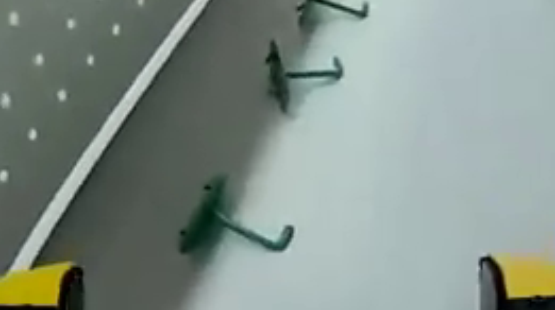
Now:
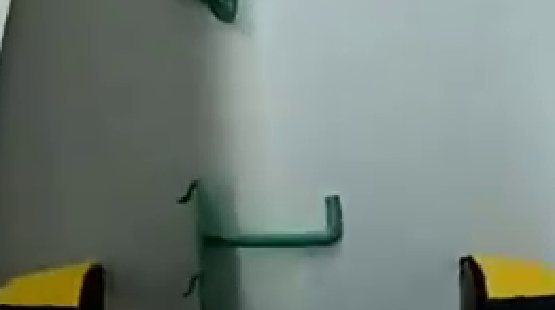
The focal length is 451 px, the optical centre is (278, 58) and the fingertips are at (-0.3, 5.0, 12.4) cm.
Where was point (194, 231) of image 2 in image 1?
[207, 208]
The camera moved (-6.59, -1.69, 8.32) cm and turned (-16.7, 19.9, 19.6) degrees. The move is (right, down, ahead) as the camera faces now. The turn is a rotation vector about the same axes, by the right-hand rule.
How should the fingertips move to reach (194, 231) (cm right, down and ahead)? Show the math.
Match in image 1: (207, 208)
Lens distortion: large, but it mostly cancels out here
Without the rotation = (207, 208) rotated by (16.7, -19.9, -19.6) degrees = (80, 124)
Shift in x = 80 - 194 = -114 px
Pixels from centre = 80 - 278 = -198 px
Depth = (focal length · move right - pixels from centre · move ahead) / shift = (451 · (-6.59) - (-198) · 8.32) / (-114) = (-2972.09 - (-1647.36)) / (-114) = -1324.73 / (-114) = 11.6 cm
Right of the camera ≈ -2.3 cm
Down from the camera ≈ 4.7 cm
Offset = (right, down, depth) - fingertips = (-2.3, 4.7, 11.6) - (-0.3, 5.0, 12.4) = (-2.0, -0.3, -0.8) cm
Is that point where the fingertips would close? maybe
